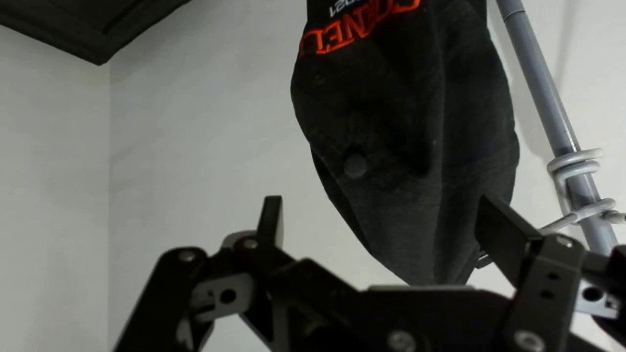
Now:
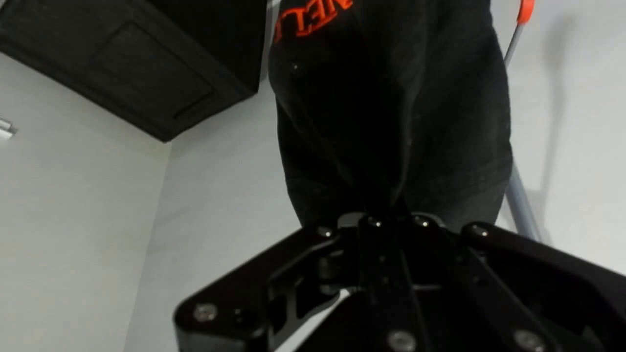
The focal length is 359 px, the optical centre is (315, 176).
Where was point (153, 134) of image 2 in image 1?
[81, 55]
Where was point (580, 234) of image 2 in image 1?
[600, 124]
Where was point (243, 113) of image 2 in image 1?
[189, 19]
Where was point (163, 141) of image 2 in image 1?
[97, 63]
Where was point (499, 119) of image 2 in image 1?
moved
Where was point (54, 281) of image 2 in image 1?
[7, 238]
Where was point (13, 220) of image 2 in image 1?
out of view
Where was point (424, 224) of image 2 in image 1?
on the gripper
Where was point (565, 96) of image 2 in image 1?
out of view
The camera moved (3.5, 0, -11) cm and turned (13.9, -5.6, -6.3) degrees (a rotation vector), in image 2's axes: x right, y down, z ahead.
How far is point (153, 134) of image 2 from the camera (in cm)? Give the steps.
Match in image 1: (81, 55)
Lens distortion: small
With the camera's turn undone = (81, 55) rotated by (-13.9, 5.6, 6.3) degrees = (147, 130)
Shift in x = 147 - 153 = -6 px, too small to triangulate
Depth ≈ 138.7 cm
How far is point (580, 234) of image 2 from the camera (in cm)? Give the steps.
Match in image 1: (600, 124)
Lens distortion: small
With the camera's turn undone = (600, 124) rotated by (-13.9, 5.6, 6.3) degrees = (663, 247)
Shift in x = 663 - 580 = 83 px
Pixels from centre = 663 - 315 = 348 px
Depth = (focal length · move right - pixels from centre · move ahead) / shift = (359 · 3.5 - 348 · (-11)) / 83 = (1256.5 - (-3828)) / 83 = 5084.5 / 83 = 61.3 cm
